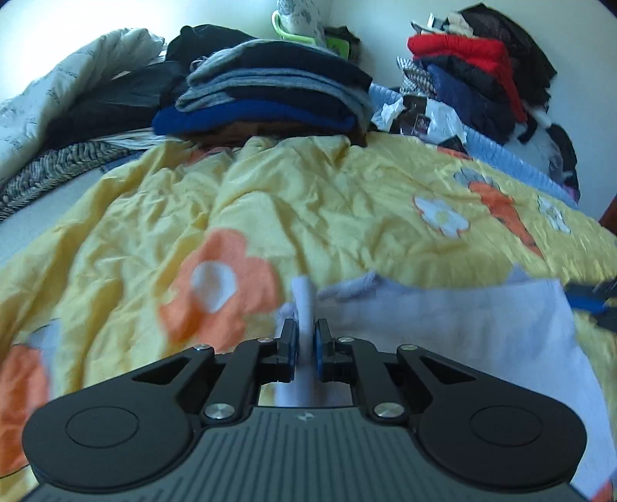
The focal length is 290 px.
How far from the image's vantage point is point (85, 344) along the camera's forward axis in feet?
0.484

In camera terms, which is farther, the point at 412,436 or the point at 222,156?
the point at 222,156

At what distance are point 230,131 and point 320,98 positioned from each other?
12.6cm

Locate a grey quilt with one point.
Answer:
(58, 104)

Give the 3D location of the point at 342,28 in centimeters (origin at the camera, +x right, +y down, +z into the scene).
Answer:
(30.0, -181.7, 175.0)

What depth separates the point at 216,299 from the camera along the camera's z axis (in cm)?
17.4

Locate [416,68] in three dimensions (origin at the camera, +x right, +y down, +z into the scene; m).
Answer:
(0.523, -0.876, 1.063)

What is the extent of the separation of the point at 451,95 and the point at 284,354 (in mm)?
1348

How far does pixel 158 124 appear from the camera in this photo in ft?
1.125

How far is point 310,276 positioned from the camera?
0.640 feet

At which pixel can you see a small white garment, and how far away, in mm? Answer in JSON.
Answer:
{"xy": [455, 332], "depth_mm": 184}

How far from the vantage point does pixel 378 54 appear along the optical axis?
1796mm

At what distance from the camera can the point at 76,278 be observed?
18.0 centimetres

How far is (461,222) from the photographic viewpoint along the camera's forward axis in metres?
0.284

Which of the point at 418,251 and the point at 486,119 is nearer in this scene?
the point at 418,251

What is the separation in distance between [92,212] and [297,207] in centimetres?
20.2

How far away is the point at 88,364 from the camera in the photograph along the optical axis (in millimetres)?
140

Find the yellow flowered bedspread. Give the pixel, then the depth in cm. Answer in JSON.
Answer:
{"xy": [309, 216], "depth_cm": 22.6}

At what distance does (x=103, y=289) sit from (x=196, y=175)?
171 mm

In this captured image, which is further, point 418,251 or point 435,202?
point 435,202
